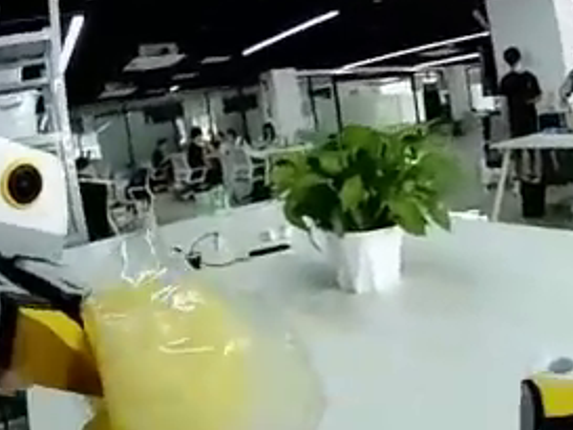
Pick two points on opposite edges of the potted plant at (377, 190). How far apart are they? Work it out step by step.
Real size ~ 27.6 cm
Opposite edges: (324, 232), (437, 144)
Size in pixels = sqrt((437 - 324)**2 + (232 - 144)**2) = 143 px
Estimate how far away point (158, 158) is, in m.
5.70
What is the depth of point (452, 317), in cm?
65.1
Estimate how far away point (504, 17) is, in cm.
448.6
